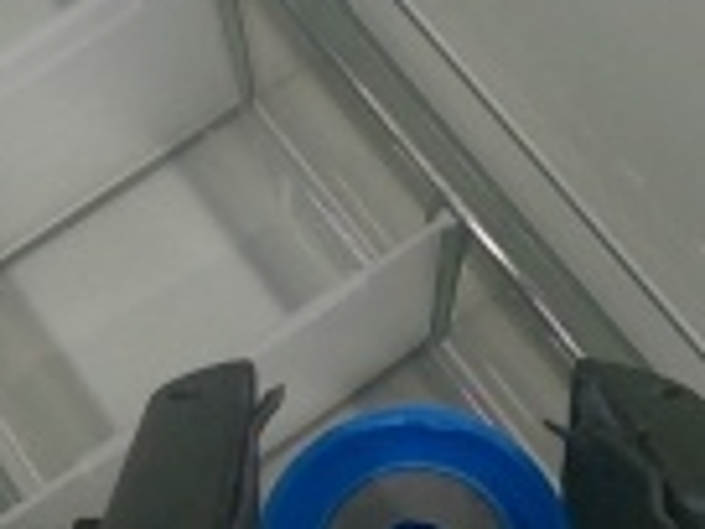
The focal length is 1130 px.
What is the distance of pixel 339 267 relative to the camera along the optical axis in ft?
0.565

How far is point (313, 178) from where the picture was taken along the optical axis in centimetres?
17.7

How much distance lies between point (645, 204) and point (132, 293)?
0.254ft

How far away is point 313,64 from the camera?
179 mm

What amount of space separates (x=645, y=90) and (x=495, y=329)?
4.4 centimetres

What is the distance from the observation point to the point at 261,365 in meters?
0.126

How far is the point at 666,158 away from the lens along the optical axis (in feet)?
0.564

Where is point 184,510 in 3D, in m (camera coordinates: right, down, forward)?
(-0.010, 0.015, 0.068)

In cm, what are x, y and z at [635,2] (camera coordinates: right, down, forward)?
(4.3, -4.0, 18.1)

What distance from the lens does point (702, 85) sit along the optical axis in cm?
17.6

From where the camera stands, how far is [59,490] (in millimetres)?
111

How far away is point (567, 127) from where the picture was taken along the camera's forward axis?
0.173m

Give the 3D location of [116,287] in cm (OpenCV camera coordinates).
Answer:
(-3.6, 0.4, 17.1)

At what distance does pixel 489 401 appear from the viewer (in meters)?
0.162
